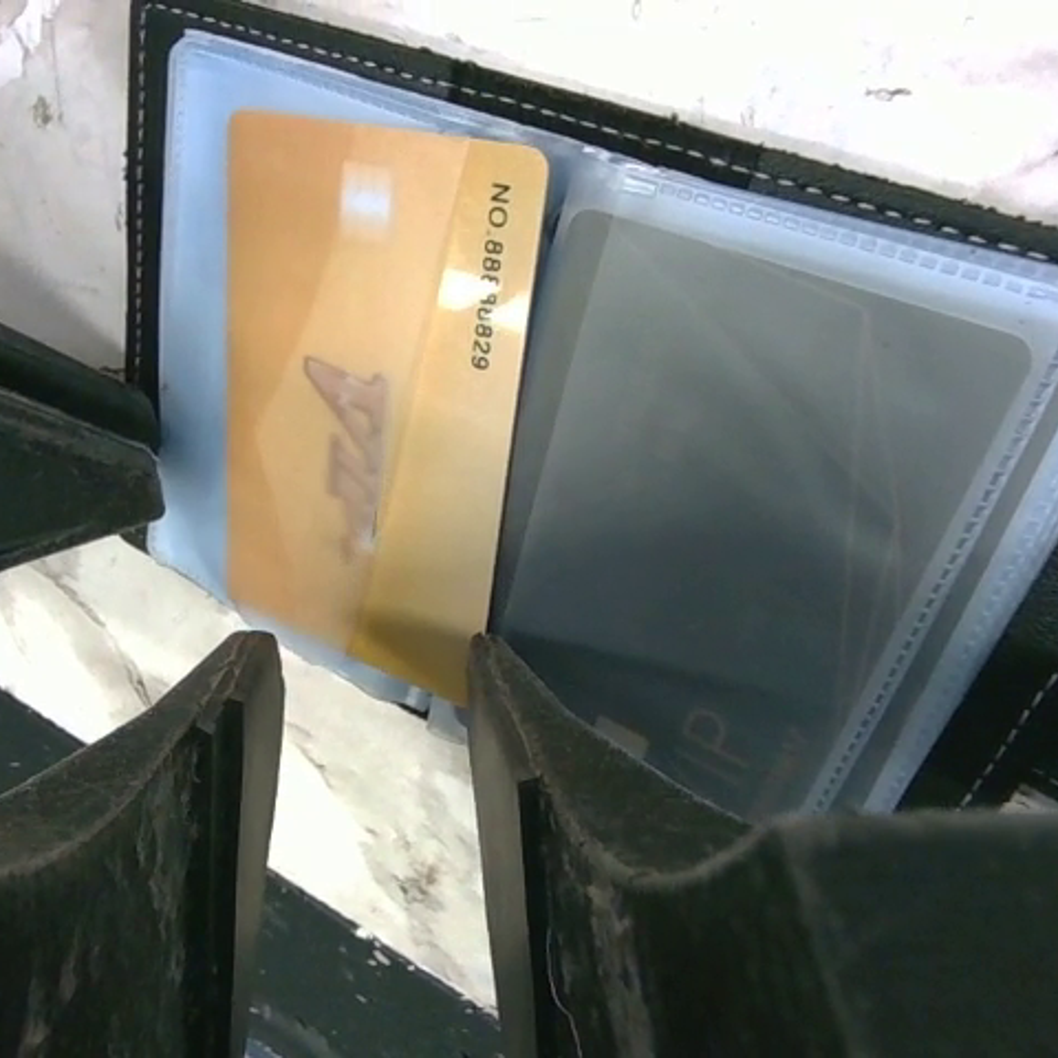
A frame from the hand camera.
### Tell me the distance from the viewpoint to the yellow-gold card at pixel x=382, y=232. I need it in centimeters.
13

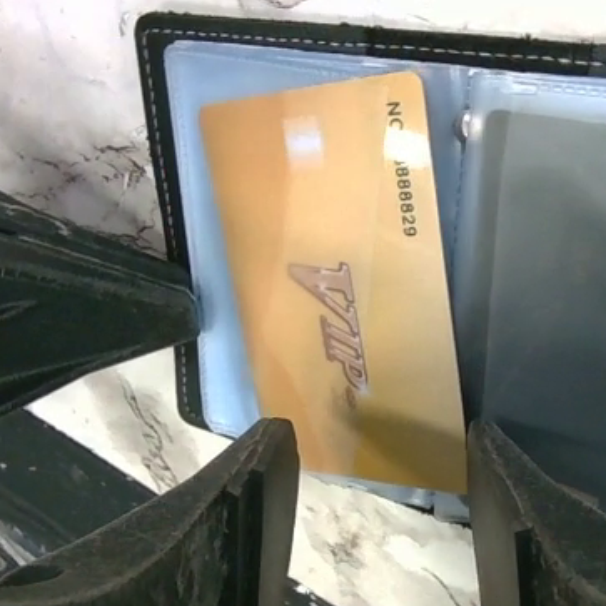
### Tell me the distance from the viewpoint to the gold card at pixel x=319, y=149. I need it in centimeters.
14

